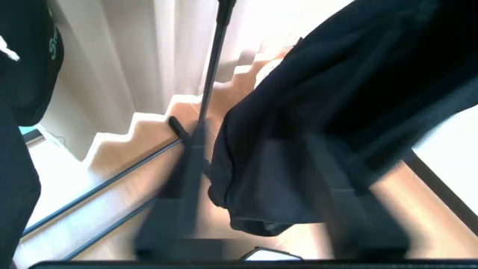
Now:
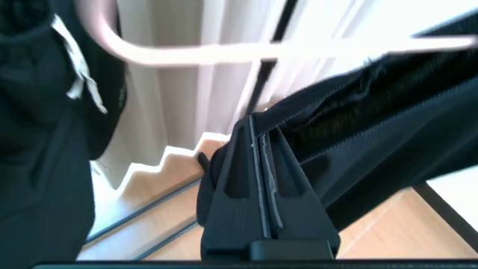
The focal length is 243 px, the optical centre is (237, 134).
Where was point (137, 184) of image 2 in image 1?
[106, 155]
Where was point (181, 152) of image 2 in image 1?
[151, 118]
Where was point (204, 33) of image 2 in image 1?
out of view
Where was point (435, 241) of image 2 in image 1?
[400, 189]
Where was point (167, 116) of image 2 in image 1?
[128, 78]
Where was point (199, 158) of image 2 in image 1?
[170, 122]
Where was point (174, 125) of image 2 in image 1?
[138, 88]
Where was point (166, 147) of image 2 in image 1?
[134, 114]
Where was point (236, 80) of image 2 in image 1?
[201, 34]
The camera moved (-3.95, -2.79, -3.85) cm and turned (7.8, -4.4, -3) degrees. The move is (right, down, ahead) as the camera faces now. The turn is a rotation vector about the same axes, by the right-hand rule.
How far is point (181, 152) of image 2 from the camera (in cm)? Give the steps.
Same point in image 1: (151, 118)
Lens distortion: small
With the camera's turn undone = (151, 118) rotated by (-7.8, 4.4, 3) degrees = (172, 147)
Parallax in x = 172 - 181 = -9 px, too small to triangulate
Depth by eye: about 122.4 cm
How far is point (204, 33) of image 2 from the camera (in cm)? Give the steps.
Same point in image 1: out of view, so can't triangulate
Depth by eye: about 65.4 cm
